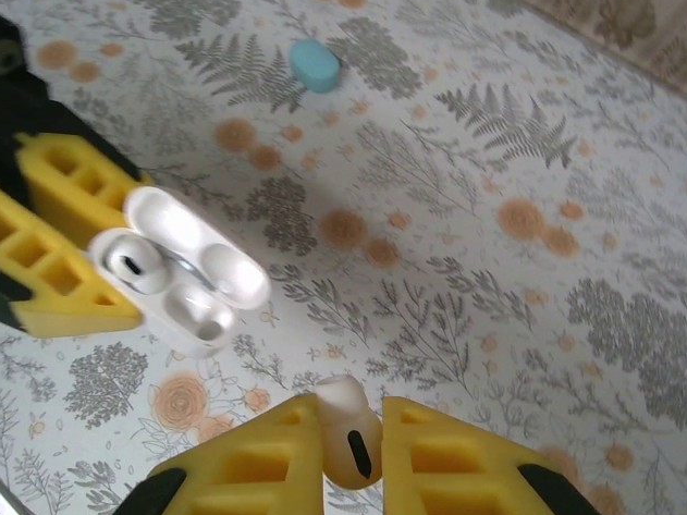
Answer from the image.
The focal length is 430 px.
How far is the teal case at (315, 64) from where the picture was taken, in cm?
43.3 centimetres
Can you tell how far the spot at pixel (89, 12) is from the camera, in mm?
472 millimetres
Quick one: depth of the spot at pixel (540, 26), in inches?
20.4 inches
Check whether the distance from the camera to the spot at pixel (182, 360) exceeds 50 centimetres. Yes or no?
no
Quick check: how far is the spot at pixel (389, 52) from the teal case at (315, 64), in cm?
10.1 centimetres
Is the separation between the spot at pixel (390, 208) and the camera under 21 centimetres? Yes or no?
no
